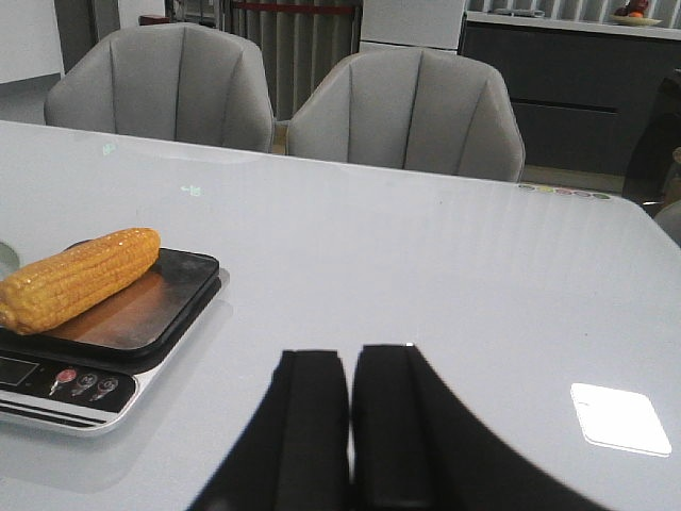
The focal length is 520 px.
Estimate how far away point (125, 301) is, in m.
0.40
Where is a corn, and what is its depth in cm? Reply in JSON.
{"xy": [55, 287], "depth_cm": 35.0}
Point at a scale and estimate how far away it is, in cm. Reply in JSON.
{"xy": [75, 378], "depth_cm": 34.0}
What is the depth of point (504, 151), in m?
1.02
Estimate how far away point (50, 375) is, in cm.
34.2
